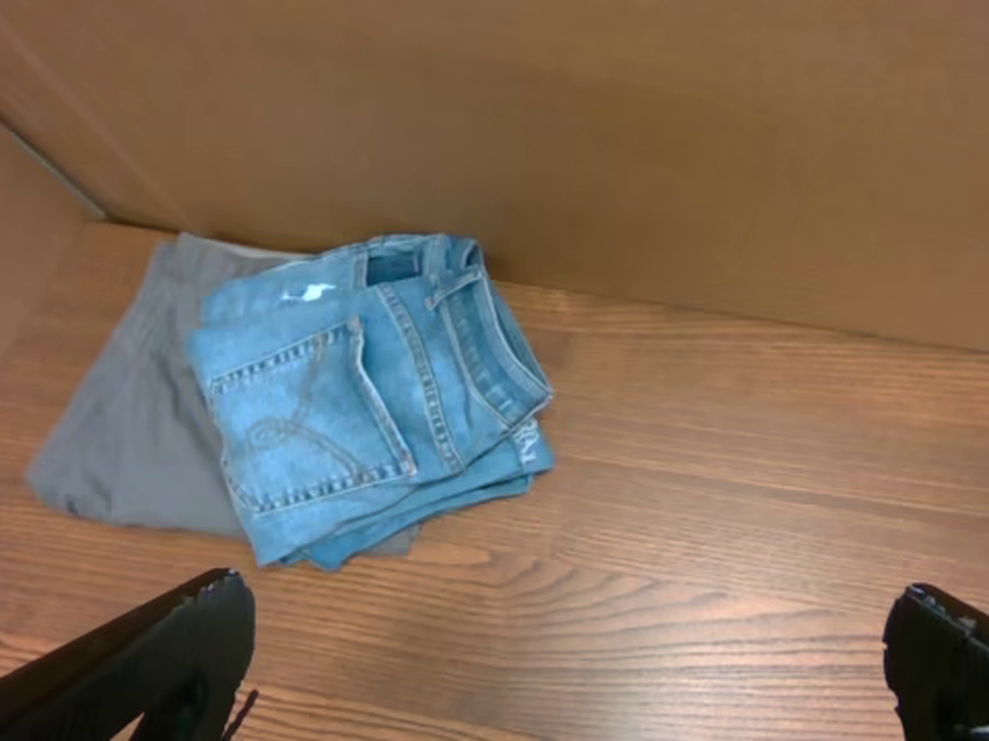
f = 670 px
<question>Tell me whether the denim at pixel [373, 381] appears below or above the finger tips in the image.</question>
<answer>above</answer>
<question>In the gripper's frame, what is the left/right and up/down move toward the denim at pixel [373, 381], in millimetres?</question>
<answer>151 millimetres to the left; 153 millimetres down</answer>
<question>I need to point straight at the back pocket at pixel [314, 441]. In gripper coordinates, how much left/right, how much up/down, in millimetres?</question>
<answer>191 millimetres to the left; 187 millimetres down</answer>
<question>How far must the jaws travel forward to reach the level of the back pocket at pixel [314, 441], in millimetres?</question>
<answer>roughly 342 millimetres</answer>
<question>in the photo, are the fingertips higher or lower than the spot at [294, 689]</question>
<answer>higher</answer>
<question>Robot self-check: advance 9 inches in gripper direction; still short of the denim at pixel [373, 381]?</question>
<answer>yes</answer>
